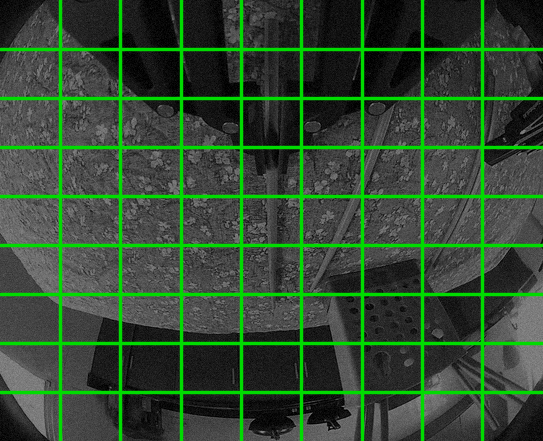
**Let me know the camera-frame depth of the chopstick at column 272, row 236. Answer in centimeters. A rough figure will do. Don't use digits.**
Seventeen centimetres

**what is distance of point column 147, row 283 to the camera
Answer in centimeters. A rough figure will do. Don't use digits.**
Twenty-one centimetres

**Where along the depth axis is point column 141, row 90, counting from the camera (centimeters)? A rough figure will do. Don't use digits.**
Five centimetres

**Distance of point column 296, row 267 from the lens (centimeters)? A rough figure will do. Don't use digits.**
Twenty centimetres

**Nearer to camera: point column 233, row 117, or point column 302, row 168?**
Point column 233, row 117

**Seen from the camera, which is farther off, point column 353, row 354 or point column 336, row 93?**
Point column 353, row 354

